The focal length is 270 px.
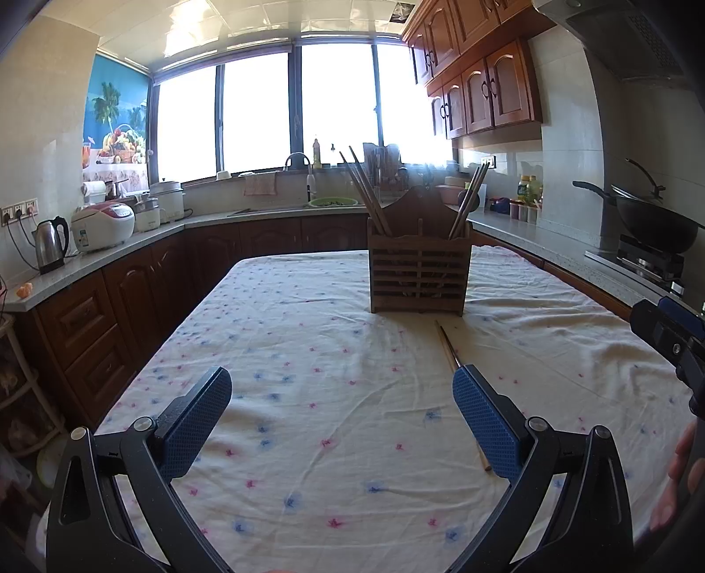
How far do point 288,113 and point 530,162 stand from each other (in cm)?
178.5

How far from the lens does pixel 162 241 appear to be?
118.6cm

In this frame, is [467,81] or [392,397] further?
[467,81]

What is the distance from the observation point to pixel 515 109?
2.682 feet

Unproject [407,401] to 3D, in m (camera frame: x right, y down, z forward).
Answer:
(0.063, 0.103, 0.231)

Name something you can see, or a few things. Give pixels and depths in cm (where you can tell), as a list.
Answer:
- kettle (51, 241)
- sink (300, 207)
- slatted wooden utensil holder (419, 269): 36.9 cm
- wok (656, 220)
- cloth-covered table (308, 352): 31.4 cm

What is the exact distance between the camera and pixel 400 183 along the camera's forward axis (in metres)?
1.724

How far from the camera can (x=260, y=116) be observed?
1844 mm

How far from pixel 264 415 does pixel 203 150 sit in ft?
7.798

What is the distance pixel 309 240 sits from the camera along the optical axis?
148.4 centimetres

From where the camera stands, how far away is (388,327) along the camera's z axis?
14.23 inches

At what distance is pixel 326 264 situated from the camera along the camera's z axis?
638 mm

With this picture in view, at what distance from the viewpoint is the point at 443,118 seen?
60.35 inches

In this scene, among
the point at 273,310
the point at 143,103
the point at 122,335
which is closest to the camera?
the point at 273,310

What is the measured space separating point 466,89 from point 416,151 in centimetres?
83.8

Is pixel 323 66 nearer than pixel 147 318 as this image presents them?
No

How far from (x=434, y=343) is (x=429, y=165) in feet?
6.266

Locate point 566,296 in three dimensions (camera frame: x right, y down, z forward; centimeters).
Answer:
(45.9, 1.4, 40.6)
